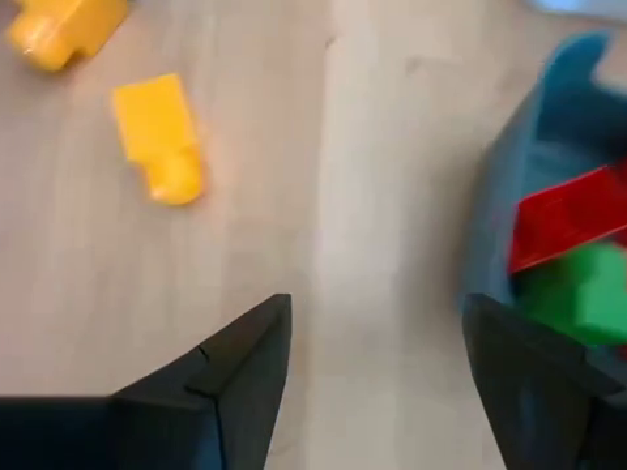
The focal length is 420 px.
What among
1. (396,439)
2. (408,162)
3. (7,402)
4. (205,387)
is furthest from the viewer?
(408,162)

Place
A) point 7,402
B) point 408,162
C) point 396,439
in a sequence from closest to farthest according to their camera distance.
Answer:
point 7,402
point 396,439
point 408,162

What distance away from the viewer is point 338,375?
0.721 ft

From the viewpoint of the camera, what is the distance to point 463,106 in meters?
0.246

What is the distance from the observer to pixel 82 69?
242 mm

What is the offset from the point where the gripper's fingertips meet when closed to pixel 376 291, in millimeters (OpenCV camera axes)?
(17, 12, 119)

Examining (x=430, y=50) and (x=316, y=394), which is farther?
(x=430, y=50)

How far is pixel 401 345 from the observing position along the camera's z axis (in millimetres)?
223

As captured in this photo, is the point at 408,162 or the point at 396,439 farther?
the point at 408,162

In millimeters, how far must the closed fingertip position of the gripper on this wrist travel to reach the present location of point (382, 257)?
124

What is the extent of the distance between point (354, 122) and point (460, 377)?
5.99 inches

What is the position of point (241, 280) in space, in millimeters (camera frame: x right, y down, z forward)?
(-38, 24, 226)

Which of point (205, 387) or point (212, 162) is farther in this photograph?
point (212, 162)

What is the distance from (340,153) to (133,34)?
0.135 m

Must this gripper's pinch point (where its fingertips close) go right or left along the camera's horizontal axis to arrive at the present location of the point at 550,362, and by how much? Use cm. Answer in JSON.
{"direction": "right", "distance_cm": 2.2}

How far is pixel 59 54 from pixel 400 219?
0.197 metres

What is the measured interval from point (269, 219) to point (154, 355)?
9.0cm

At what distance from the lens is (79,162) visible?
234 millimetres

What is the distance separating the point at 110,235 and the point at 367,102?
158mm

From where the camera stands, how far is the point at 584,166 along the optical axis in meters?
0.236

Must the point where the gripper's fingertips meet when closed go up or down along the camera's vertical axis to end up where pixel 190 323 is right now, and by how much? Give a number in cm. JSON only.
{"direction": "down", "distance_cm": 2.6}

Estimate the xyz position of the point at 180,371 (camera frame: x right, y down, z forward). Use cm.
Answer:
(-2.1, 2.1, 6.8)

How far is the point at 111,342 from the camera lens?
220mm

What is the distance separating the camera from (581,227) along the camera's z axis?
0.193 metres

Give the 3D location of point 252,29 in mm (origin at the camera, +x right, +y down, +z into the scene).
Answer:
(-35, -120, 249)

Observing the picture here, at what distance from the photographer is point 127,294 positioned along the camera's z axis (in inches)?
8.80

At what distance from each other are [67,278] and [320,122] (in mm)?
157
